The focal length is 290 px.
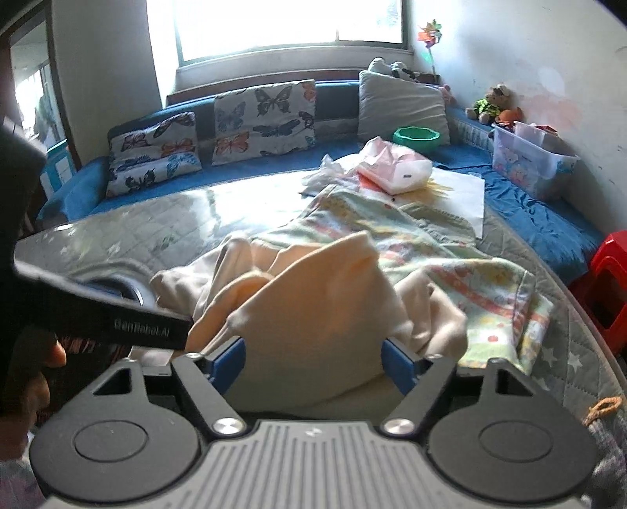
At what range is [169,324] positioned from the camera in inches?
5.06

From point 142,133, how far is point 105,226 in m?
1.354

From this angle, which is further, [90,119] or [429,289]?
[90,119]

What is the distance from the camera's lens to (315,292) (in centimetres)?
17.9

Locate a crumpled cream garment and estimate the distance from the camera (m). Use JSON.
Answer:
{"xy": [314, 298], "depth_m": 0.179}

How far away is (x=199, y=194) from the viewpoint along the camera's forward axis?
1.569 feet

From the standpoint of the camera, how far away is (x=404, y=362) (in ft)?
0.338

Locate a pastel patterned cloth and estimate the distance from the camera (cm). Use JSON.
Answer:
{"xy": [451, 251], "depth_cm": 29.6}

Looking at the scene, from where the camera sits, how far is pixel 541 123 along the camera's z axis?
1.032m

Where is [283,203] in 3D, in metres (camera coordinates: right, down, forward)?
(-0.046, -0.101, 0.422)

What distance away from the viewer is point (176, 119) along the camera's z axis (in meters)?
1.397

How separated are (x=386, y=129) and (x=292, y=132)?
0.557 meters

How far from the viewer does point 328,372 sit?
177mm

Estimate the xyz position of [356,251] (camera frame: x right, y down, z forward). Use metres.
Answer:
(0.027, -0.013, 0.188)

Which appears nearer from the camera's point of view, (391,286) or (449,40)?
(391,286)

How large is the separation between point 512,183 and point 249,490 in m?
1.513

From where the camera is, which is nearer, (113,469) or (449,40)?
(113,469)

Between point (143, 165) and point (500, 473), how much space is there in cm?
179.7

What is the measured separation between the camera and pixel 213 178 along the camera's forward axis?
1343 millimetres
